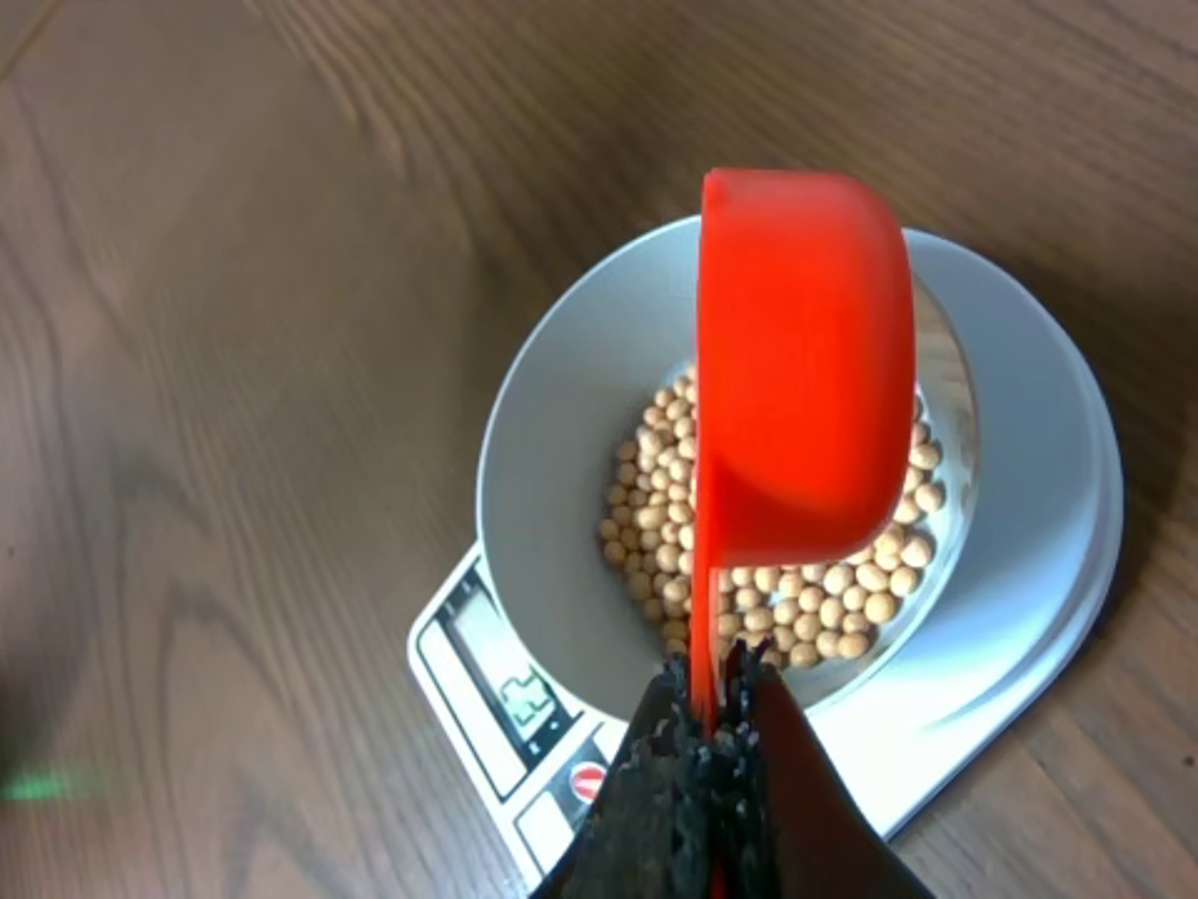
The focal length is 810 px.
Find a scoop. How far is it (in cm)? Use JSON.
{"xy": [804, 283], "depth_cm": 10.2}
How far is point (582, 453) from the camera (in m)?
0.225
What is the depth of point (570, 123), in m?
0.353
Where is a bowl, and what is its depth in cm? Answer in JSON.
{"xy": [610, 348], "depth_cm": 21.9}
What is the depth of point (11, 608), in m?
0.436
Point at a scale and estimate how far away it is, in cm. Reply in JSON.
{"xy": [904, 732], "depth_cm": 18.8}
